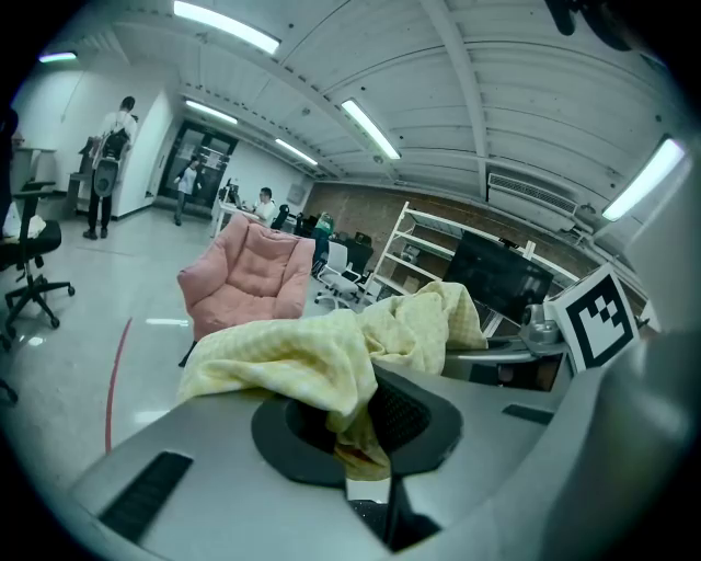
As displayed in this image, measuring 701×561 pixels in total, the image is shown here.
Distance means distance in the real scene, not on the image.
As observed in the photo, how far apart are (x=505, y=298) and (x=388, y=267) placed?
86.52 inches

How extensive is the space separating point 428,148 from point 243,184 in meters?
5.109

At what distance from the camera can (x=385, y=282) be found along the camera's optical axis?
2881 mm

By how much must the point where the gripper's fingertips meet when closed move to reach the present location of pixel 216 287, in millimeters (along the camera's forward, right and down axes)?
(651, -748, -12)

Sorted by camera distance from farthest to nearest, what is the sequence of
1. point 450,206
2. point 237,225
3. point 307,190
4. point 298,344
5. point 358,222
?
point 307,190 → point 358,222 → point 450,206 → point 237,225 → point 298,344

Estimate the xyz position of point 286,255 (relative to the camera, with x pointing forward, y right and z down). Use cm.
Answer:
(114.5, -47.0, -17.6)

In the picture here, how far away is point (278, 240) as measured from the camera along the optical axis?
1.116m

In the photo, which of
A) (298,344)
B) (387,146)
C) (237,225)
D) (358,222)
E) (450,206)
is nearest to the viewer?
(298,344)

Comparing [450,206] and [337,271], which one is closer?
[337,271]

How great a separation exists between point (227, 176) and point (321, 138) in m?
3.112

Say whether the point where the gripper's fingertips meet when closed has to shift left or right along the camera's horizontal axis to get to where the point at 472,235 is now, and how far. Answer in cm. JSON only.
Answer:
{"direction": "right", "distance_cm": 146.7}

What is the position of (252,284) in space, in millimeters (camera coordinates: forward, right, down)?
(994, -650, 27)

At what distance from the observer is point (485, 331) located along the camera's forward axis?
69.07 inches

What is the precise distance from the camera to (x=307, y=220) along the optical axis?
148.87 inches

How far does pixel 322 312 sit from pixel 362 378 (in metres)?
2.083

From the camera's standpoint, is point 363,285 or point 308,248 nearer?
point 308,248

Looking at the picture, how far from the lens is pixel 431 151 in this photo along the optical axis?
205.9 centimetres

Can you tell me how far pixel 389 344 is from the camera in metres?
0.114

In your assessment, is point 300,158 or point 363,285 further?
point 300,158

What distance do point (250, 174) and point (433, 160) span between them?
5.081m

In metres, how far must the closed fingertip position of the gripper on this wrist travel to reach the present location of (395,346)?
0.025

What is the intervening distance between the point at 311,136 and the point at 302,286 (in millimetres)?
4089

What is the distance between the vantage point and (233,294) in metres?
0.870

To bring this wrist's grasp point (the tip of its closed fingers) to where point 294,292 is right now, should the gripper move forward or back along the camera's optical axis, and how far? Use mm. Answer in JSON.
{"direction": "forward", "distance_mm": 765}

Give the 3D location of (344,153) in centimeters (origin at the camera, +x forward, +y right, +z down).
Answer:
(341.8, -17.0, -303.8)

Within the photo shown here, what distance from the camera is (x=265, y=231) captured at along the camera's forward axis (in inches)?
42.65

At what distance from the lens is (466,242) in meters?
1.761
